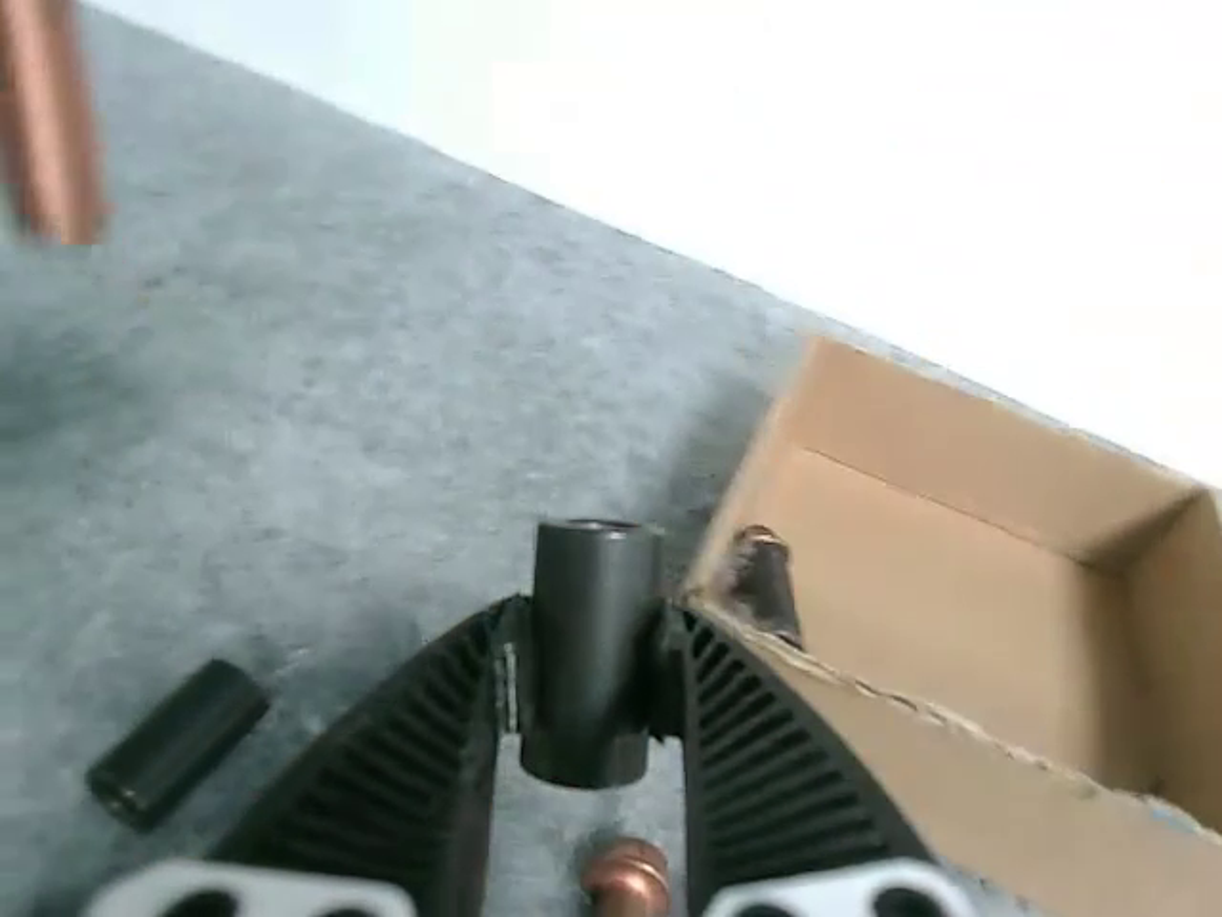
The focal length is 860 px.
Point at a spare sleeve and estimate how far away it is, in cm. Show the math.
Pixel: (176, 744)
Edges: (149, 712), (208, 772)
Size in pixels = sqrt((208 - 149)^2 + (772 - 712)^2) = 84 px
Real size: about 1.9 cm
Distance from the camera = focal length * real size / size in pixels = 860 * 1.9 / 84 = 19.5 cm
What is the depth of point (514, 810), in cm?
21.3
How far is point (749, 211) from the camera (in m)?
0.474
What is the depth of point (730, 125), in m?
0.454
